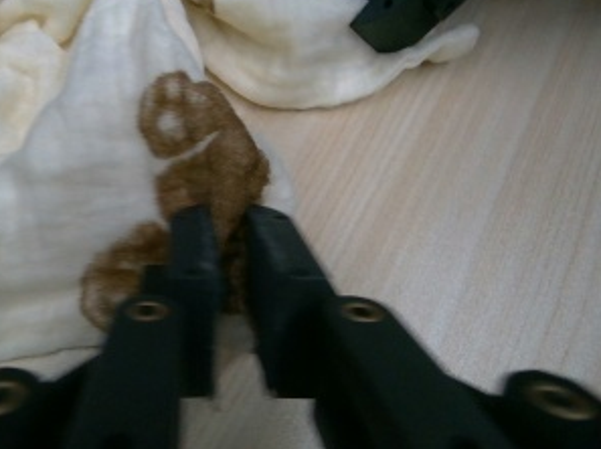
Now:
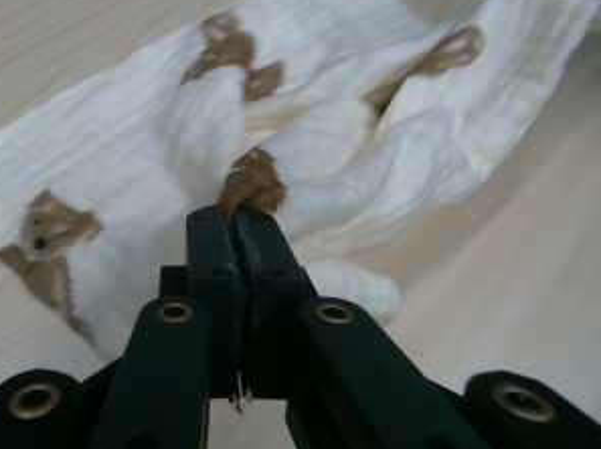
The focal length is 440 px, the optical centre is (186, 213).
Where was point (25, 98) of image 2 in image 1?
out of view
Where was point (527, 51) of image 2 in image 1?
out of view
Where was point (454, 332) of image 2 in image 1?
hidden
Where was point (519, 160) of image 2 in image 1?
hidden
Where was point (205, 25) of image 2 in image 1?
out of view
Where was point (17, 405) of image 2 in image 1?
on the gripper
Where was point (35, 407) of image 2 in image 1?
on the gripper
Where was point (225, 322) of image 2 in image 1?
on the gripper
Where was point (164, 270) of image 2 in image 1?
on the gripper
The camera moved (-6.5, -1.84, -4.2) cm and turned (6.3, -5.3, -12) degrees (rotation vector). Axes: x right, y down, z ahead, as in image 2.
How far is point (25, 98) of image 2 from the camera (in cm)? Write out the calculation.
In image 1: out of view, so can't triangulate
Depth ≈ 22.9 cm
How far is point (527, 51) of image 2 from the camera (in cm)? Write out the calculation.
In image 1: out of view, so can't triangulate
Depth ≈ 17.7 cm
